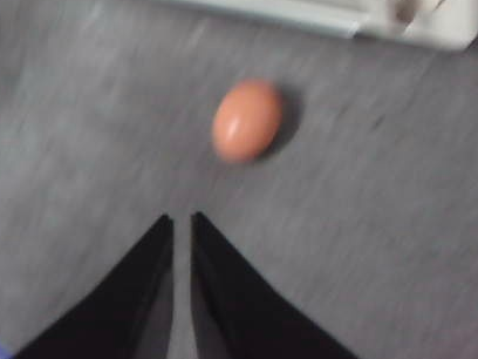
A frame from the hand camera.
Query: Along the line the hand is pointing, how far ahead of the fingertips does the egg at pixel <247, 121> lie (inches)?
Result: Around 8.4 in forward.
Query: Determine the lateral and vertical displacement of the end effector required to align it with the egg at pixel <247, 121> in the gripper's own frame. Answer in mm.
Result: The gripper should go 44 mm right and 64 mm down.
